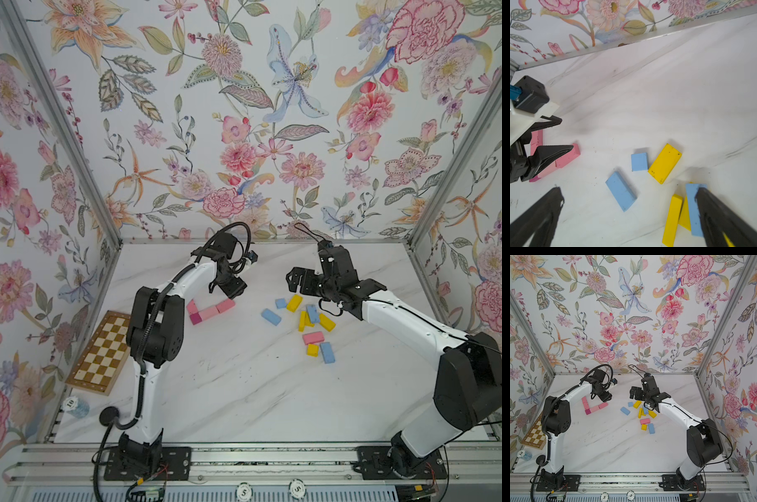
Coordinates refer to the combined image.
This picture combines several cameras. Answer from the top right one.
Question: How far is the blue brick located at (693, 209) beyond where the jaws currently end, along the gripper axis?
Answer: 5.9 centimeters.

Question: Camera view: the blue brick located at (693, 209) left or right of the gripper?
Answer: Right.

